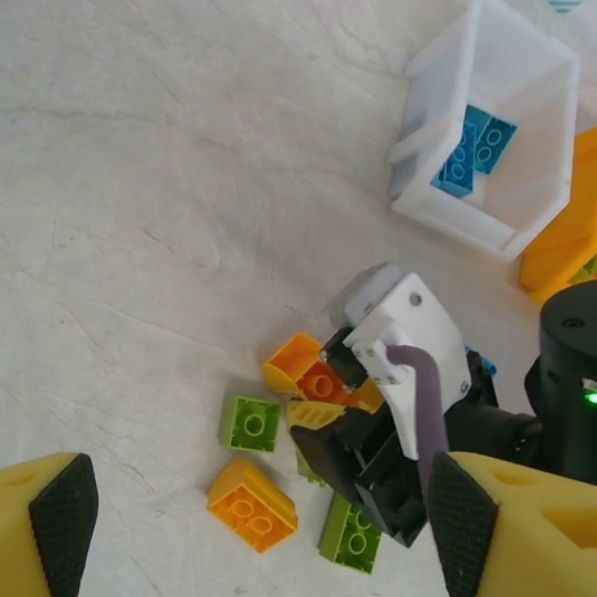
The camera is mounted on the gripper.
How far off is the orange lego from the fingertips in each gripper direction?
0.004 metres to the left; 0.175 metres down; 0.146 metres forward
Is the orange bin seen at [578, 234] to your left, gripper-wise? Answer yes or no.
no
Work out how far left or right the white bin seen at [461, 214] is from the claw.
0.156 metres to the right
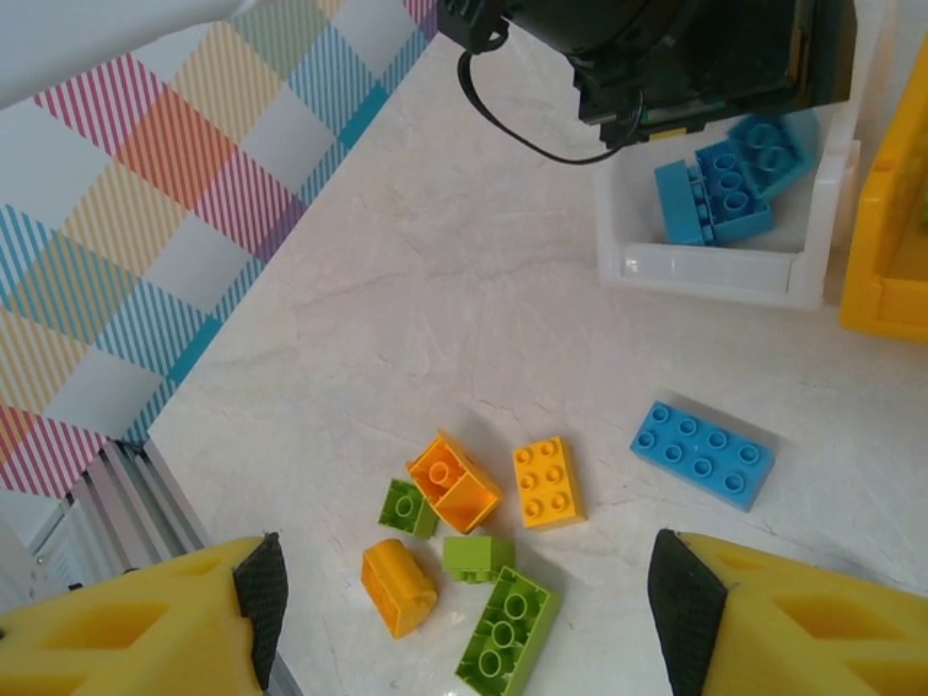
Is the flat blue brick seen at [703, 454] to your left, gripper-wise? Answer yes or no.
no
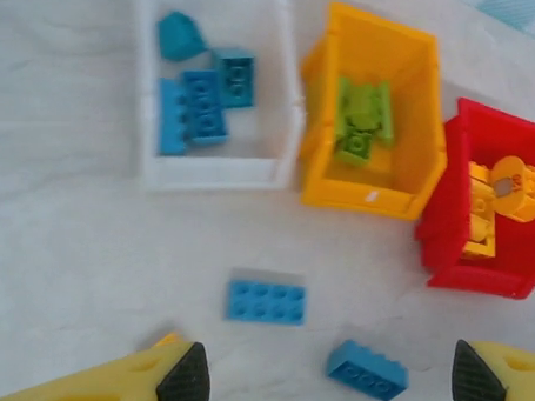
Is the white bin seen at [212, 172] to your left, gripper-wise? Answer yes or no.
yes
